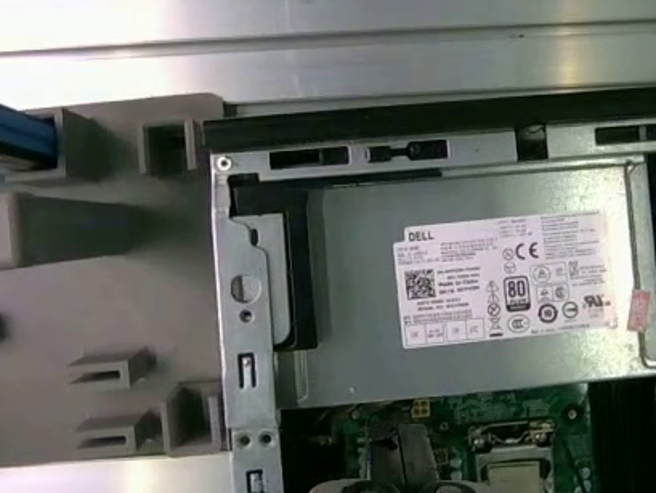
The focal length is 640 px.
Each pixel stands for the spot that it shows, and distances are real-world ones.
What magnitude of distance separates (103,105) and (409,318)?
0.246 metres

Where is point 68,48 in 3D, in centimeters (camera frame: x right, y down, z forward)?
(-15.6, -11.9, 38.1)

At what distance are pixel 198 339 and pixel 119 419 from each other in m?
0.062

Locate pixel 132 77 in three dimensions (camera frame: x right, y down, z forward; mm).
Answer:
(-117, -102, 380)

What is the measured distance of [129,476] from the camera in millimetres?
390

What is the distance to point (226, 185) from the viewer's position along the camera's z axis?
0.214m

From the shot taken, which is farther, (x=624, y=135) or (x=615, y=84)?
(x=615, y=84)

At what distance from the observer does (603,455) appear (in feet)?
1.186

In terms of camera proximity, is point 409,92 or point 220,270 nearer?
point 220,270

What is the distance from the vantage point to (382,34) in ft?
1.233

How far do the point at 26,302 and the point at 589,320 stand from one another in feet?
1.021

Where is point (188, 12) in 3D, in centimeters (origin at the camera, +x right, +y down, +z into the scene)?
(-8.4, -14.2, 37.8)

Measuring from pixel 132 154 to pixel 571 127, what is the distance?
258mm

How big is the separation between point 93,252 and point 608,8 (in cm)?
33.1

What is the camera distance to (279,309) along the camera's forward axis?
0.213 m

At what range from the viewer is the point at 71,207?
0.985 feet

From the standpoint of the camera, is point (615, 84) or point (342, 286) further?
point (615, 84)

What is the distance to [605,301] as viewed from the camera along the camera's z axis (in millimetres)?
222

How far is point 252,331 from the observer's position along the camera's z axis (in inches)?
8.32

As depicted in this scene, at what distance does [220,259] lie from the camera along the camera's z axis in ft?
0.691

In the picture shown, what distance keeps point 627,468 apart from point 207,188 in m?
0.289
